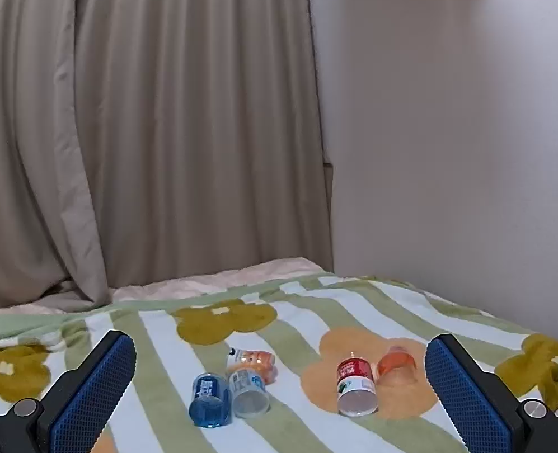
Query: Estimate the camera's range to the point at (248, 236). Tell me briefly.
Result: Its depth is about 128.4 centimeters.
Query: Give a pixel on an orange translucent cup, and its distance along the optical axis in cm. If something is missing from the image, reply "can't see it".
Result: (397, 366), 53.3 centimeters
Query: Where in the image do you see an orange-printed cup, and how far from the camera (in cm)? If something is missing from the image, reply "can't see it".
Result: (253, 358), 58.3 centimeters
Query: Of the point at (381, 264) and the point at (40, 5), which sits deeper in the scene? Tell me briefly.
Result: That's the point at (381, 264).
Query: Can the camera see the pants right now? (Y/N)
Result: N
